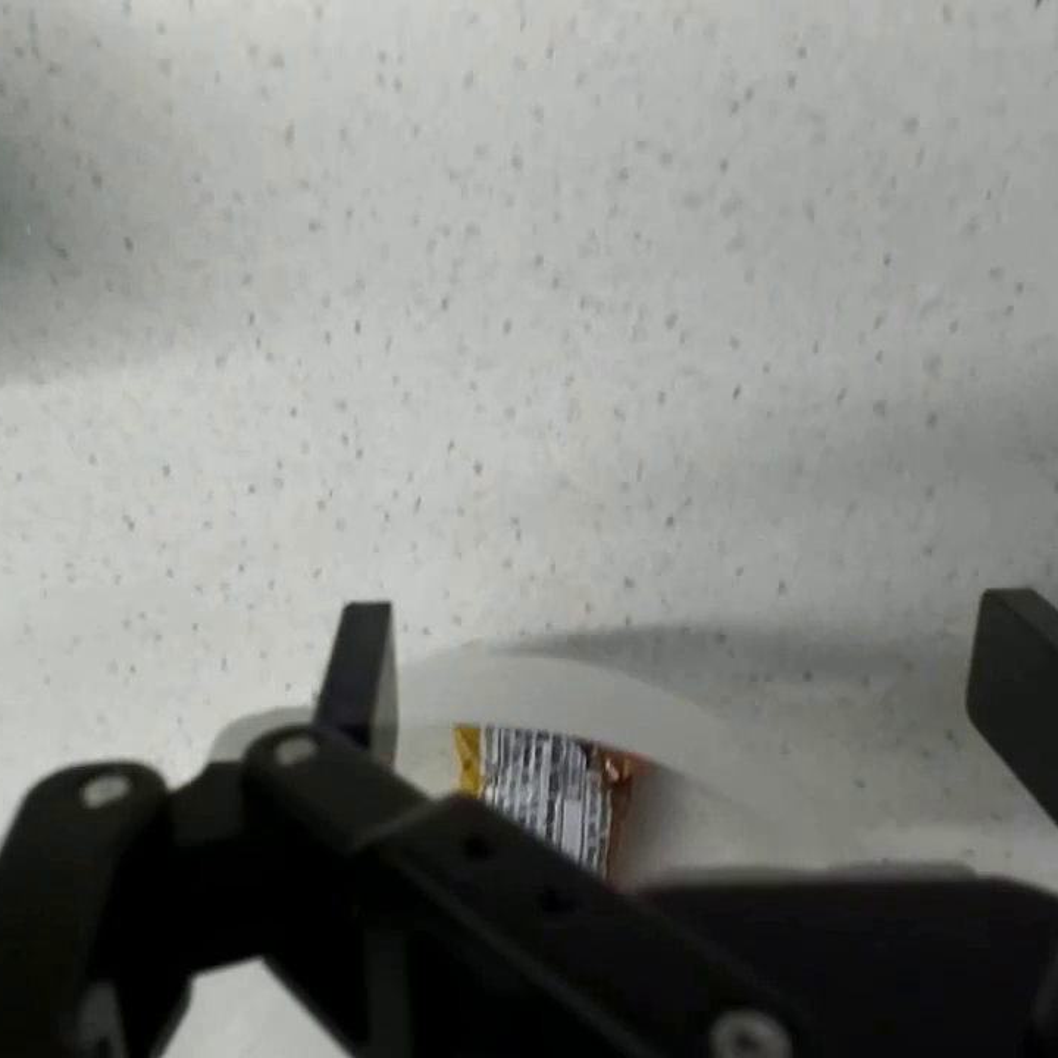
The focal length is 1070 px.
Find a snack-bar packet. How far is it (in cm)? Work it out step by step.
Location: (548, 776)
Endpoints: (461, 768), (624, 817)
Size in pixels = sqrt((624 - 461)^2 + (817 - 768)^2) = 170 px
Actual size ≈ 4.5 cm
Distance = focal length * actual size / size in pixels = 1070 * 4.5 / 170 = 28.3 cm
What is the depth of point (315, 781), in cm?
10.6
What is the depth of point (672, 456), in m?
0.271
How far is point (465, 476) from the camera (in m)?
0.283
